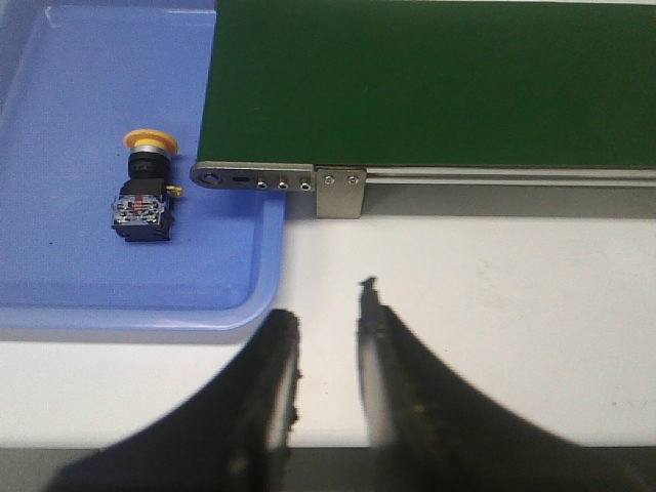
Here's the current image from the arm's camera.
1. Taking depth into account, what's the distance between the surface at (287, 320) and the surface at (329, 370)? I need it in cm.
24.1 centimetres
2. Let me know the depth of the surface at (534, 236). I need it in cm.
37.9 centimetres
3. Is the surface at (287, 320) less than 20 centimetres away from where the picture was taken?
yes
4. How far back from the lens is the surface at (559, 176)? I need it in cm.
33.3 centimetres
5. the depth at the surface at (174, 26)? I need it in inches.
18.0 inches
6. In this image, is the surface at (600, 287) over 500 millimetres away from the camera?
no
